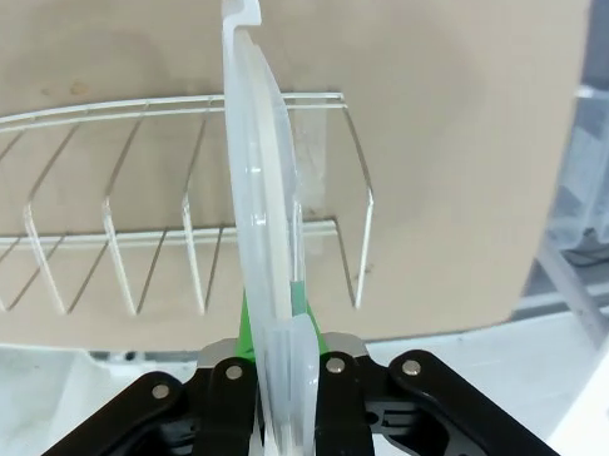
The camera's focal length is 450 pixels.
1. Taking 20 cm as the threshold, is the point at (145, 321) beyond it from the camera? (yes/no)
yes
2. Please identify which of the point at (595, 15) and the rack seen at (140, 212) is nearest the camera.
rack seen at (140, 212)
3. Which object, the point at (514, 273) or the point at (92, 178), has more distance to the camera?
point at (514, 273)
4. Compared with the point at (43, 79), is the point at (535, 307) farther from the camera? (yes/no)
yes
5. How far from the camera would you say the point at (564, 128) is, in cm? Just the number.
27.2
